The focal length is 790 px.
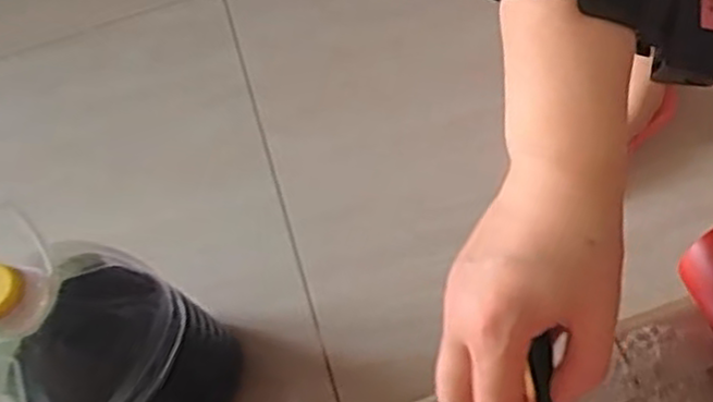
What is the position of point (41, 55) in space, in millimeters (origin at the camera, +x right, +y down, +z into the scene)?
(-410, -200, 1154)

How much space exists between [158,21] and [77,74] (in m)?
0.13

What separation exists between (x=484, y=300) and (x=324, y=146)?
0.73 m

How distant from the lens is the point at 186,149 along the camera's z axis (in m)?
1.12

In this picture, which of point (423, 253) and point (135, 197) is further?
point (135, 197)

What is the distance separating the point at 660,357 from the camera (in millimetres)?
396

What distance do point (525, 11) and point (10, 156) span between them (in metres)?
0.92

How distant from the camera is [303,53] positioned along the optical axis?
110.5 cm

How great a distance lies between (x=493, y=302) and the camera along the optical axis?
314mm

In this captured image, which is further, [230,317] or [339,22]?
[339,22]

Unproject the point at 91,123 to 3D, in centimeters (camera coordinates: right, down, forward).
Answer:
(-34.4, -10.7, 114.8)

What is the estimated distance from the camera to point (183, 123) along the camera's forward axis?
1.14 metres

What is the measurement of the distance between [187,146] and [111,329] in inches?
18.58

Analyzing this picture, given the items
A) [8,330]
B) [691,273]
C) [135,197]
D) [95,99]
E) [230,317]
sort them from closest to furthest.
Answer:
[691,273]
[8,330]
[230,317]
[135,197]
[95,99]

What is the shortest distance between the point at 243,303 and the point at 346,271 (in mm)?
118

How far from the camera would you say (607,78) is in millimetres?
313

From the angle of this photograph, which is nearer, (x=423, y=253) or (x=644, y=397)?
(x=644, y=397)

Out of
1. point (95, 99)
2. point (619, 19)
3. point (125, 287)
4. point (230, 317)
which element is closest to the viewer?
point (619, 19)

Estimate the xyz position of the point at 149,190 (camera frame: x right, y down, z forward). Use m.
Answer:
(-0.252, -0.017, 1.072)

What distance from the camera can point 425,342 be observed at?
874mm

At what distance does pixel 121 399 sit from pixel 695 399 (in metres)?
0.49

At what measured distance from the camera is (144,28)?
1.20m

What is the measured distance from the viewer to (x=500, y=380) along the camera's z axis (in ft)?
1.04
